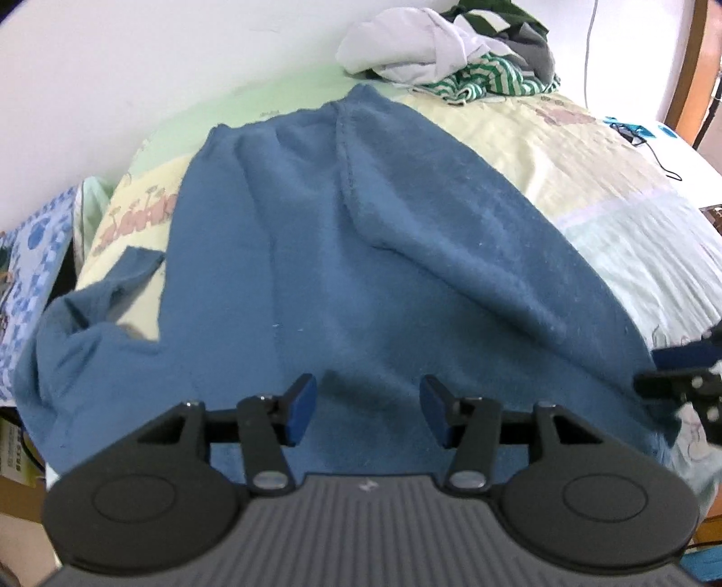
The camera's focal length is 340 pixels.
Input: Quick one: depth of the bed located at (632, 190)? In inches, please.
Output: 11.5
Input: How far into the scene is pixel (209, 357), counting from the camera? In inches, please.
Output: 7.8
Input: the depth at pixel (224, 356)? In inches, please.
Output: 7.8
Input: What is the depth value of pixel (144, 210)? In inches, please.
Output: 12.6
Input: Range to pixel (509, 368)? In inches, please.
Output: 7.3
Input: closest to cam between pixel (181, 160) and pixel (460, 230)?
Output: pixel (460, 230)
